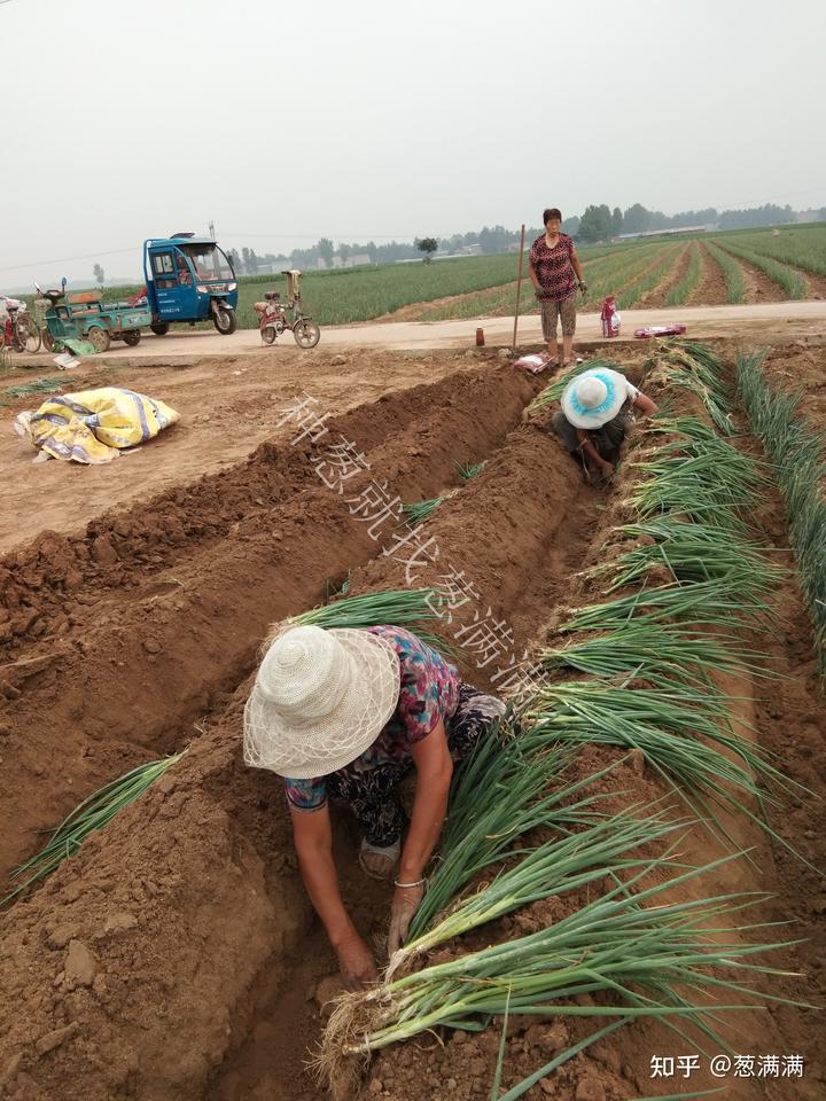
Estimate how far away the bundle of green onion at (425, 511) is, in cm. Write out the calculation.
Opposite edges: (402, 511), (443, 501)
Real size ≈ 24.5 cm
Size in the image = √((443 - 402)² + (511 - 501)²) = 42 px
Focal length ≈ 740 px
Distance = focal length × real size / size in the image = 740 × 24.5 / 42 = 431.7 cm
